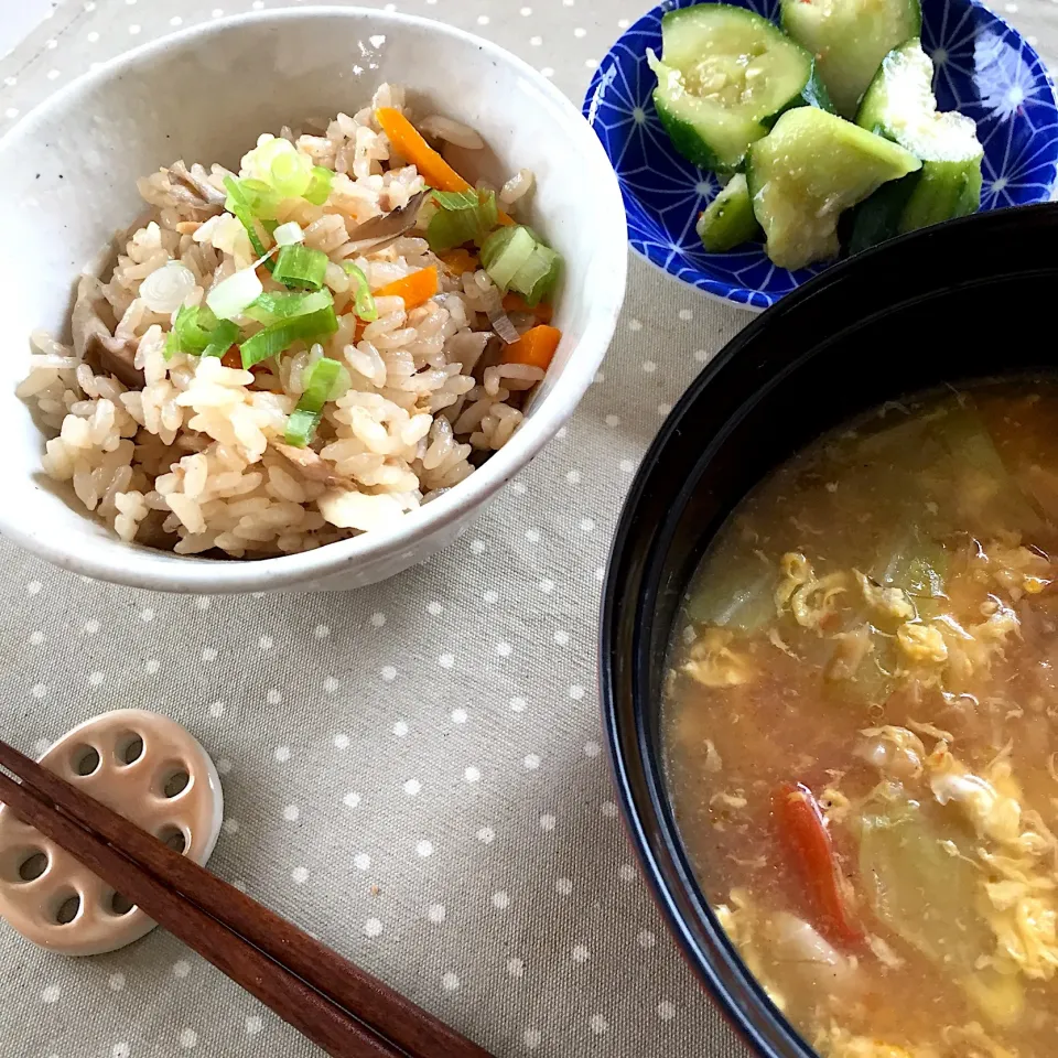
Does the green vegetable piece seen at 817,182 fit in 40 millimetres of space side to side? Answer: yes
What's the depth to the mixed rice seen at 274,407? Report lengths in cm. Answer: 27.0 centimetres
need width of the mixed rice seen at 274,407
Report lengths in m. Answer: 0.098 metres
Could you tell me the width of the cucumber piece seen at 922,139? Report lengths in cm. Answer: 2.6 centimetres
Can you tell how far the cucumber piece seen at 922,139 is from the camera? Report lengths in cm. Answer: 31.4 centimetres
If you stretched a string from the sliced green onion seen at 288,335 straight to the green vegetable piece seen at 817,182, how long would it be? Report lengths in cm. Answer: 11.3 centimetres
